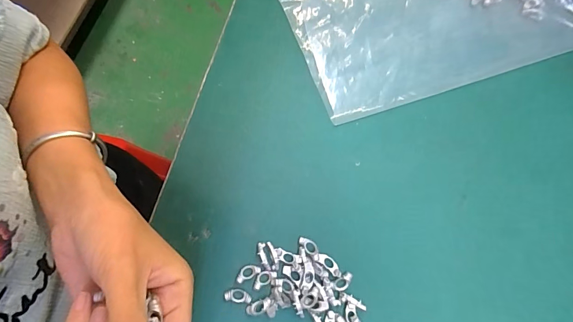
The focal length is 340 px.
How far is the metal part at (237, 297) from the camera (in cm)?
26.2
